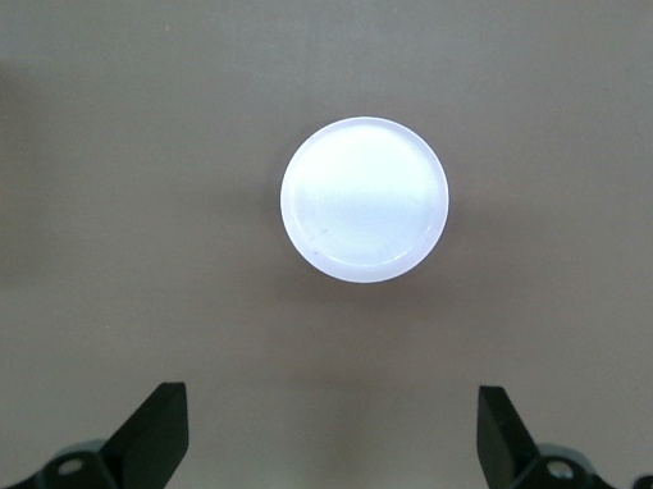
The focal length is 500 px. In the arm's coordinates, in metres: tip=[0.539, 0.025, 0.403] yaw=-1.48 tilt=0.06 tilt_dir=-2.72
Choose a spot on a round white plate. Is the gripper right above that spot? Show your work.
Round white plate: at (364, 190)
Spot straight below the gripper: (348, 207)
Offset right in the image: about 0.019 m
Offset up in the image: about 0.019 m
Image right, in the arm's axes = (cos(yaw), sin(yaw)) = (cos(-1.48), sin(-1.48)) = (0.091, -0.996)
Image up, in the arm's axes = (-sin(yaw), cos(yaw)) = (0.996, 0.091)
Move = offset right * image right + offset up * image up = 0.019 * (0.091, -0.996) + 0.019 * (0.996, 0.091) = (0.021, -0.017) m
Goal = tip + move = (0.539, 0.025) + (0.021, -0.017) = (0.560, 0.008) m
Distance to move = sqrt(0.021^2 + (-0.017)^2) = 0.027 m
Lined up (within 0.02 m)? 0.027 >= 0.02, so no
